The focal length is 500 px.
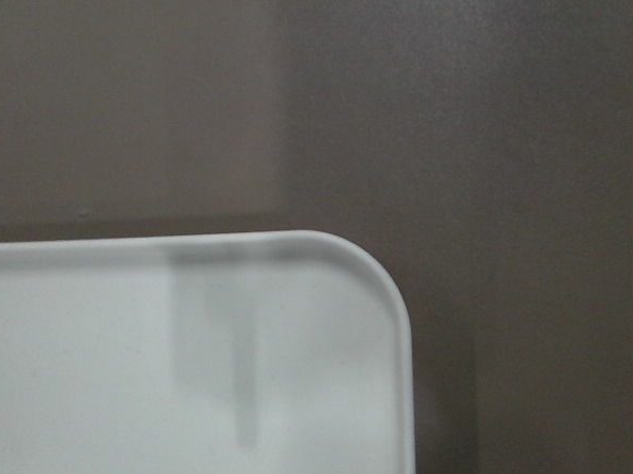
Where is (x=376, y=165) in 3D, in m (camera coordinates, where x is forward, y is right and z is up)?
(0.170, 0.021, 0.025)

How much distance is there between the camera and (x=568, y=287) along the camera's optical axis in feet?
0.518

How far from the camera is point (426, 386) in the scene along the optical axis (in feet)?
0.555

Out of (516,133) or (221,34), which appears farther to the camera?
(221,34)

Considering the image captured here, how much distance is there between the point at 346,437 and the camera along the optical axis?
0.567 ft

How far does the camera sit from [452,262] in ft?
0.544

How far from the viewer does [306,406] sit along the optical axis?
17.7cm

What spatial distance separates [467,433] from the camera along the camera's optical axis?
0.166 m

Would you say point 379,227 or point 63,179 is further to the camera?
point 63,179

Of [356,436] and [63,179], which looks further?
[63,179]

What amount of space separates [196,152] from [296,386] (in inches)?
3.69

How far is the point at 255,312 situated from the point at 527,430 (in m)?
0.100

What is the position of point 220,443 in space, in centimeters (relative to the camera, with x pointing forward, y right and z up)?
(18.4, -3.6, -7.7)

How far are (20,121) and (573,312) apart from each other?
220mm

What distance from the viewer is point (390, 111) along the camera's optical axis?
16.9 centimetres

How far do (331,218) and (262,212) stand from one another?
2.6cm

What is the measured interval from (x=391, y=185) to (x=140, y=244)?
95 mm

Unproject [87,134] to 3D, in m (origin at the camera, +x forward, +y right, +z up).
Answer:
(0.196, -0.091, 0.041)

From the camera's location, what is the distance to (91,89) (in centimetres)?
19.5

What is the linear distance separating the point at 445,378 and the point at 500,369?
0.060 feet

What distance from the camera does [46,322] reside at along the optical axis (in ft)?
0.658
